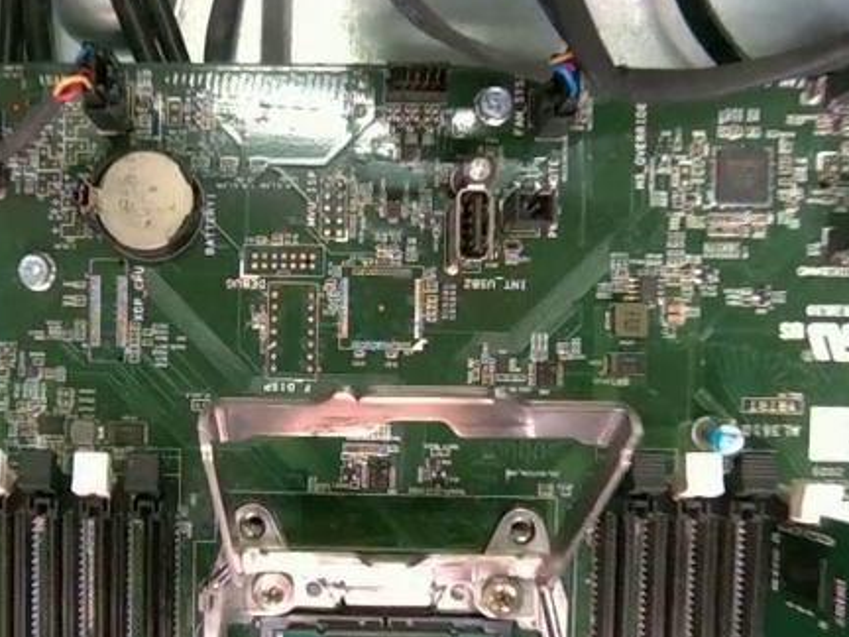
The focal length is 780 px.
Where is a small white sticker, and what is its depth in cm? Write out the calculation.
Pixel: (844, 433)
Endpoints: (842, 407), (842, 463)
Size in pixels = 463 - 407 = 56 px
Actual size ≈ 1.1 cm
Depth = focal length × actual size / size in pixels = 780 × 1.1 / 56 = 15.3 cm
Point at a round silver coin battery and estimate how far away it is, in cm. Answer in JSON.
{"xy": [148, 207], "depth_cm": 15.6}
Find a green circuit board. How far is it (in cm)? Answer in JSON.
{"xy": [629, 268], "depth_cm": 16.0}
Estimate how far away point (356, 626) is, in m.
0.159
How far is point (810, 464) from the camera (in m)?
0.160
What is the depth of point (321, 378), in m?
0.162
